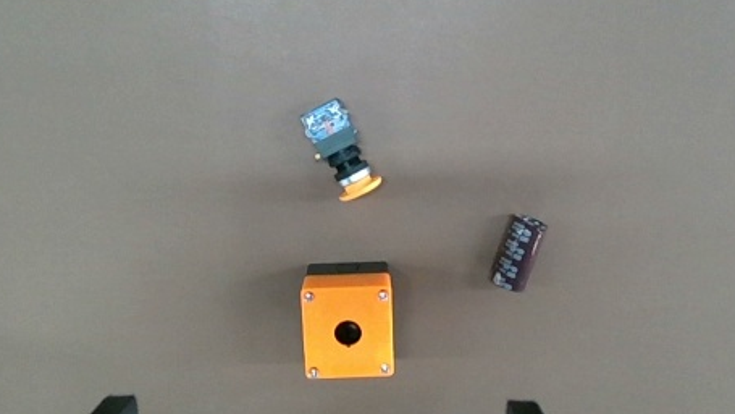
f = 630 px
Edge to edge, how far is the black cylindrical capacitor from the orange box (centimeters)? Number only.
9
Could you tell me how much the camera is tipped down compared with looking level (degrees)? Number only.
76
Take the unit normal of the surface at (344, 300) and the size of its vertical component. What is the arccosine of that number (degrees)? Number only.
7
